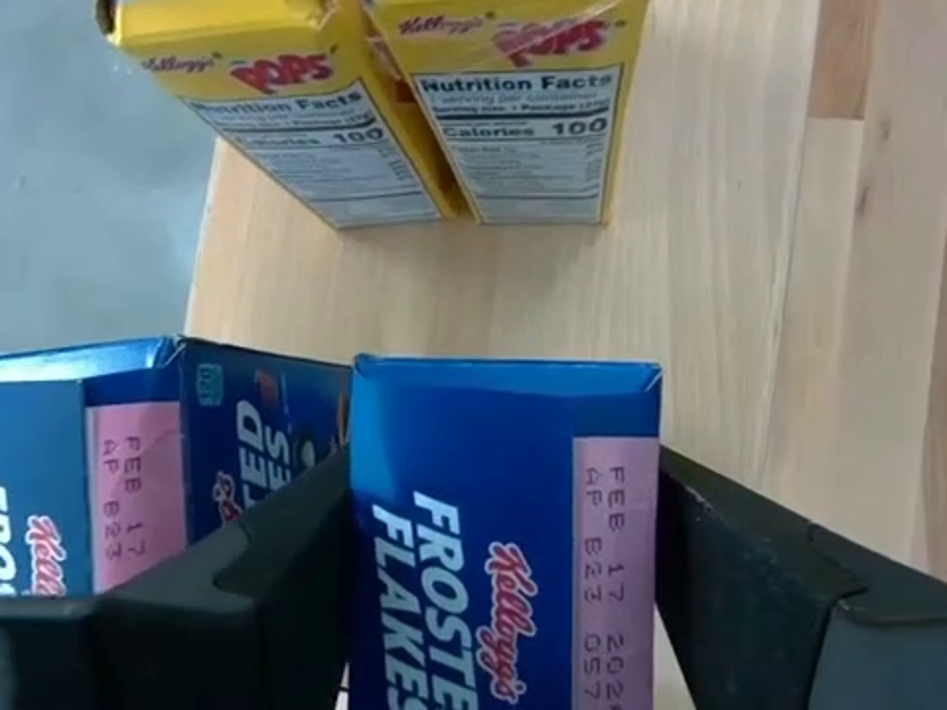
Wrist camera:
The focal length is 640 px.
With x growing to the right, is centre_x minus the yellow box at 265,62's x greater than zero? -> Yes.
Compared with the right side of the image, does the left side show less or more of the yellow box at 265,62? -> More.
